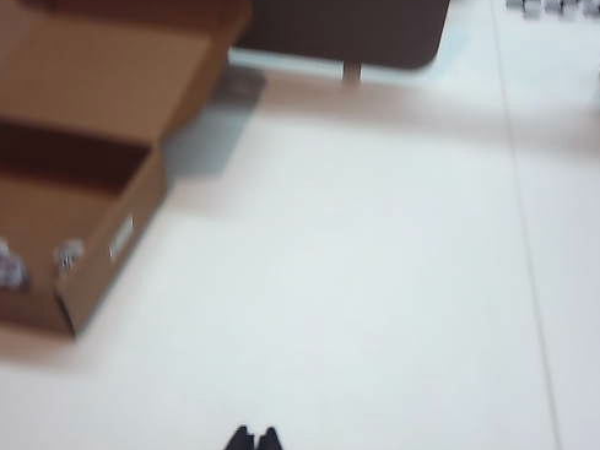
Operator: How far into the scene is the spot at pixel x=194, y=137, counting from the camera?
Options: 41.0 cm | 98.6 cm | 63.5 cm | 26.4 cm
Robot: 63.5 cm
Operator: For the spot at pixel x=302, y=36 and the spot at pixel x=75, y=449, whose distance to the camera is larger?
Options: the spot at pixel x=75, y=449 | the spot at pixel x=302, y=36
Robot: the spot at pixel x=302, y=36
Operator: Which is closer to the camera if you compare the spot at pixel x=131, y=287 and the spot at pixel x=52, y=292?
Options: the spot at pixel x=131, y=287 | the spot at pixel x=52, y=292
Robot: the spot at pixel x=52, y=292
